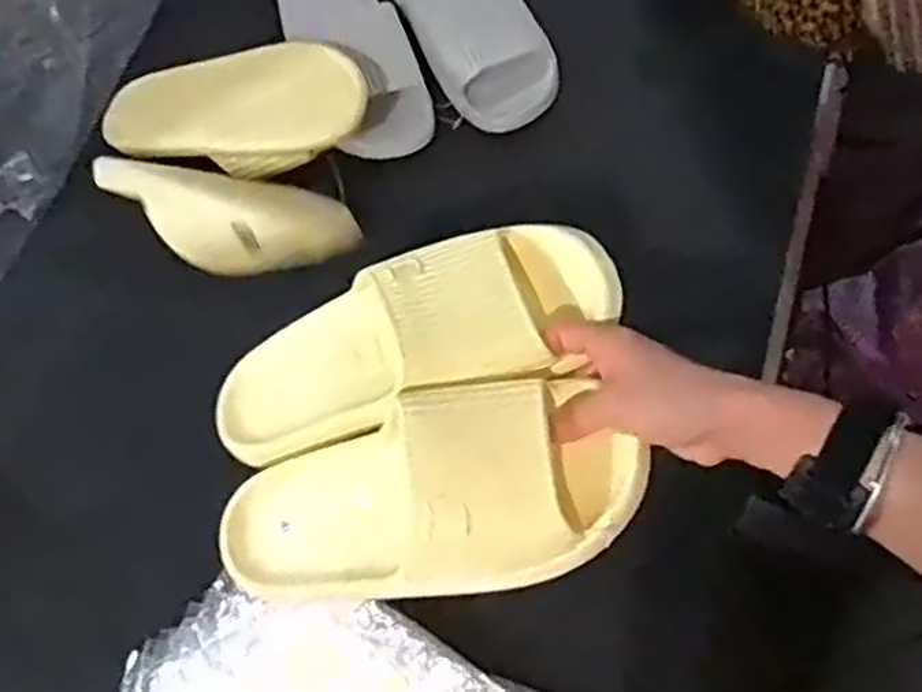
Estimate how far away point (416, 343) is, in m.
0.501
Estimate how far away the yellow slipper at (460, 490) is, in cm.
48.0
